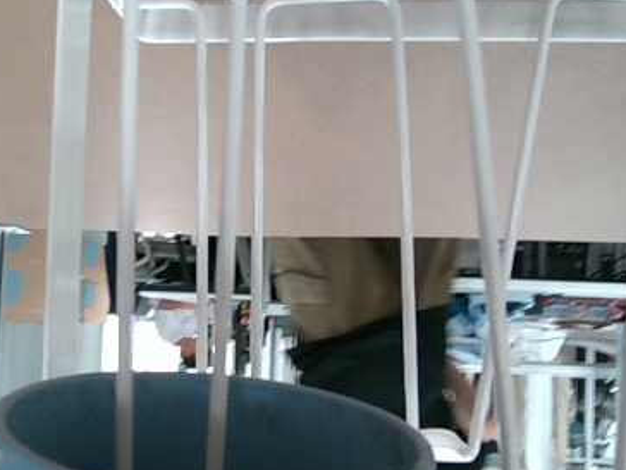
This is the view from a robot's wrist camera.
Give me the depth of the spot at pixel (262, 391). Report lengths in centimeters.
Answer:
14.5 centimeters
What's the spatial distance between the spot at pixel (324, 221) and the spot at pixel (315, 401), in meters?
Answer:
0.594 meters
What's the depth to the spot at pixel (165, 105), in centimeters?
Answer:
36.5 centimeters
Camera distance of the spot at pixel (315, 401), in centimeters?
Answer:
14.2 centimeters
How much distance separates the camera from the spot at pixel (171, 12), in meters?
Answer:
0.242 meters
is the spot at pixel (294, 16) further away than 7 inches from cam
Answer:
yes
